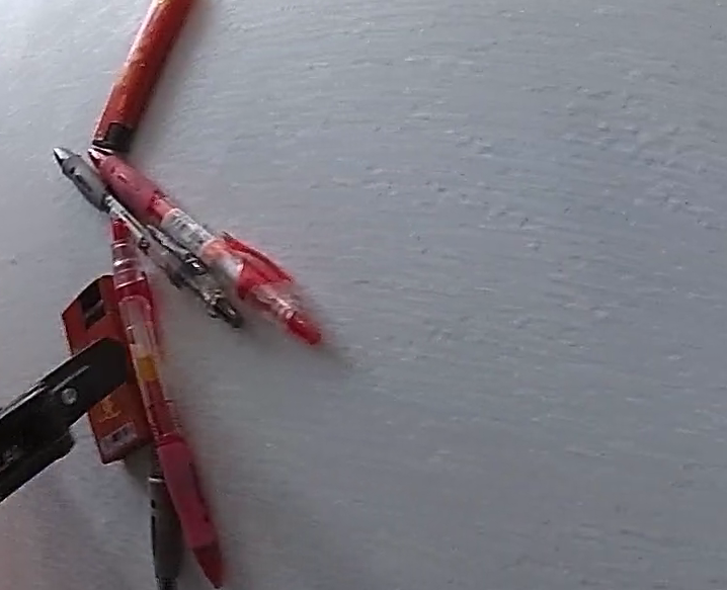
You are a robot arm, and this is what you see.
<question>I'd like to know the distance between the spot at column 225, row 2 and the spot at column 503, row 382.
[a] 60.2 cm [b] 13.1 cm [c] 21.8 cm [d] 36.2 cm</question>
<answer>c</answer>
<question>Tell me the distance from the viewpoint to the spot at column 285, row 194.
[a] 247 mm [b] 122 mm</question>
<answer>a</answer>
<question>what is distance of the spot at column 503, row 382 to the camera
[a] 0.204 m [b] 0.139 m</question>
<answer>a</answer>
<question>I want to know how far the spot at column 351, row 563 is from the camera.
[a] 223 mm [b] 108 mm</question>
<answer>a</answer>
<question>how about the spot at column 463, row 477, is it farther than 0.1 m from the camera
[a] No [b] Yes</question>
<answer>b</answer>
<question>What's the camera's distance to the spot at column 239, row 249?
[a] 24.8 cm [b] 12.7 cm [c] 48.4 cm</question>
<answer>a</answer>
